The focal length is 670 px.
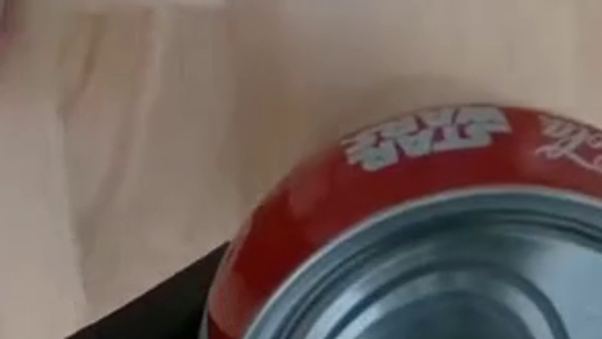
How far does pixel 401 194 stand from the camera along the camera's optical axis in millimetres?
66

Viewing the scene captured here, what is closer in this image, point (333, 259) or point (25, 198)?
point (333, 259)

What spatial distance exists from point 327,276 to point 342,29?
0.119m

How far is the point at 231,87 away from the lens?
0.591ft

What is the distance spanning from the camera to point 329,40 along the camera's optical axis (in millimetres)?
176

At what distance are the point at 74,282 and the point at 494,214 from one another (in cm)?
15.2

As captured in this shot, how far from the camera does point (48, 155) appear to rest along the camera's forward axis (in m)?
0.186

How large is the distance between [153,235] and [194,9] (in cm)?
6.1

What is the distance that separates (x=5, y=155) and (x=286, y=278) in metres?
0.143

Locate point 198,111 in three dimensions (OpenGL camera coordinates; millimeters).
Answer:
(-26, 15, -182)

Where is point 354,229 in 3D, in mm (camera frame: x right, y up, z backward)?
(5, -6, -65)

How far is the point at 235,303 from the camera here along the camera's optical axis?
0.246ft

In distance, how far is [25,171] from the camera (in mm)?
188

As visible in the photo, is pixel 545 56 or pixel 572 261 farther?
pixel 545 56

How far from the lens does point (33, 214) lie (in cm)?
18.9

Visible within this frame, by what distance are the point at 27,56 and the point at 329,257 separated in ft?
0.469

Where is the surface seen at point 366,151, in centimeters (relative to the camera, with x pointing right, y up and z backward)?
(0.8, 0.2, -7.6)

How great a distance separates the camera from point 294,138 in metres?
0.181

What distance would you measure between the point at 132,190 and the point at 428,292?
0.435ft

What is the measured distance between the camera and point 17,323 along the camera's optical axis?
0.194 metres

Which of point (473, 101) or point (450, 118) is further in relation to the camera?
point (473, 101)
